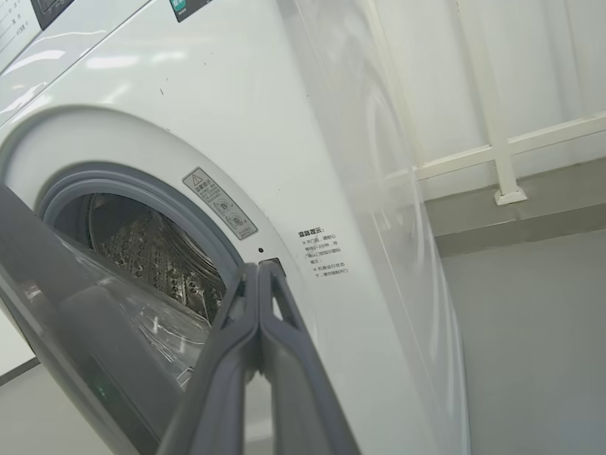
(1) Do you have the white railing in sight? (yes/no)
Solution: Yes
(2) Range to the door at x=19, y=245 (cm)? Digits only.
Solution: 15.7
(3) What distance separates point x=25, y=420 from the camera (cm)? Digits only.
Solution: 100.8
